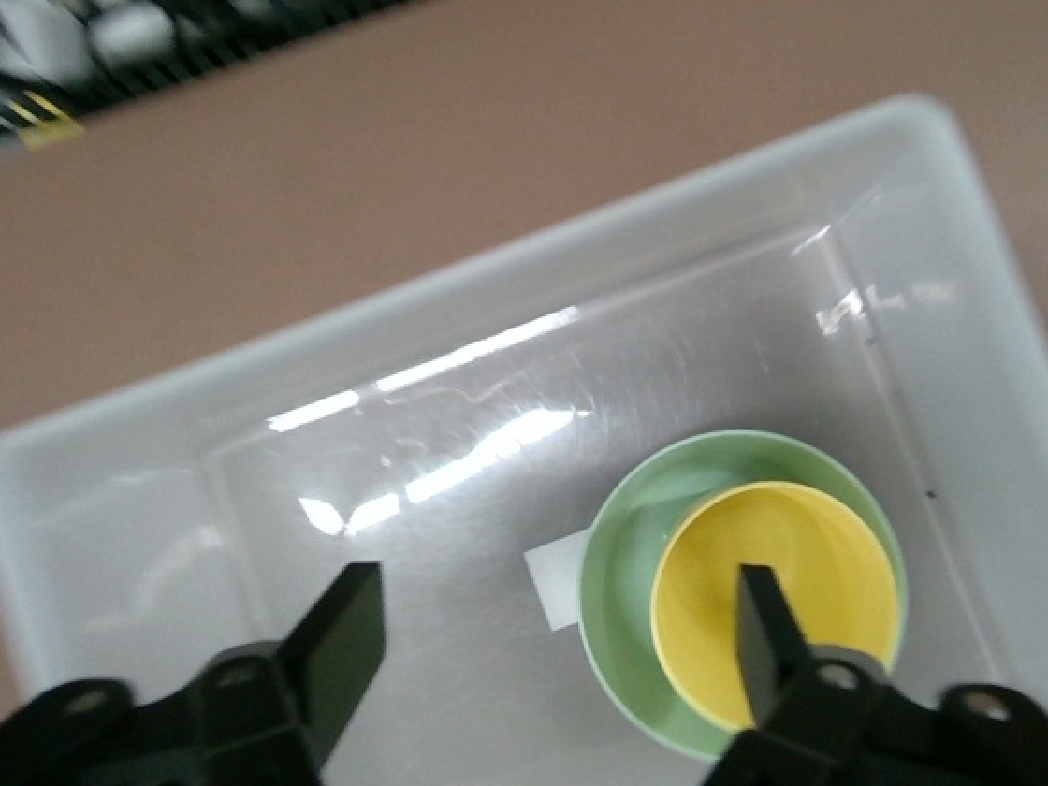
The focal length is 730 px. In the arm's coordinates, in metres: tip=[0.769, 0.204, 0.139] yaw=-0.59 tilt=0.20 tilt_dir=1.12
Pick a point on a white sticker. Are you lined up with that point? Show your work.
White sticker: pixel (558, 579)
Spot straight below the gripper: (587, 541)
Gap right in the picture ≈ -0.016 m
Gap up in the picture ≈ -0.023 m
Picture right, in the arm's axes = (cos(yaw), sin(yaw)) = (cos(-0.59), sin(-0.59)) = (0.831, -0.556)
Picture up, in the arm's axes = (-sin(yaw), cos(yaw)) = (0.556, 0.831)
Move = gap right × picture right + gap up × picture up = -0.016 × (0.831, -0.556) + (-0.023) × (0.556, 0.831) = (-0.026, -0.010) m
Goal = tip + move = (0.769, 0.204) + (-0.026, -0.010) = (0.743, 0.194) m
Length of the move = √((-0.026)² + (-0.010)²) = 0.028 m
Lined up (within 0.02 m)? 0.028 ≥ 0.02, so no
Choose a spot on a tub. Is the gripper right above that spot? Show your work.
Tub: pixel (113, 508)
Spot straight below the gripper: (587, 541)
Gap right in the picture ≈ -0.176 m
Gap up in the picture ≈ 0.015 m
Picture right, in the arm's axes = (cos(yaw), sin(yaw)) = (cos(-0.59), sin(-0.59)) = (0.831, -0.556)
Picture up, in the arm's axes = (-sin(yaw), cos(yaw)) = (0.556, 0.831)
Move = gap right × picture right + gap up × picture up = -0.176 × (0.831, -0.556) + 0.015 × (0.556, 0.831) = (-0.138, 0.110) m
Goal = tip + move = (0.769, 0.204) + (-0.138, 0.110) = (0.631, 0.314) m
Length of the move = √((-0.138)² + 0.110²) = 0.176 m
Lined up (within 0.02 m)? 0.176 ≥ 0.02, so no
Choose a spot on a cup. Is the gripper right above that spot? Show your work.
Cup: pixel (824, 543)
Spot straight below the gripper: (587, 541)
Gap right in the picture ≈ 0.082 m
Gap up in the picture ≈ 0.001 m
Picture right, in the arm's axes = (cos(yaw), sin(yaw)) = (cos(-0.59), sin(-0.59)) = (0.831, -0.556)
Picture up, in the arm's axes = (-sin(yaw), cos(yaw)) = (0.556, 0.831)
Move = gap right × picture right + gap up × picture up = 0.082 × (0.831, -0.556) + 0.001 × (0.556, 0.831) = (0.069, -0.045) m
Goal = tip + move = (0.769, 0.204) + (0.069, -0.045) = (0.838, 0.159) m
Length of the move = √(0.069² + (-0.045)²) = 0.082 m
Lined up (within 0.02 m)? 0.082 ≥ 0.02, so no
